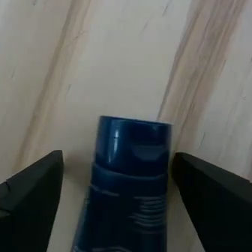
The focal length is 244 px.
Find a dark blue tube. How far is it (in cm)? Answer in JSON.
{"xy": [130, 178], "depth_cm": 8.8}
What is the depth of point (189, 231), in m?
0.10
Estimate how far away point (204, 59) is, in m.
0.10
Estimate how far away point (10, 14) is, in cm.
10.9
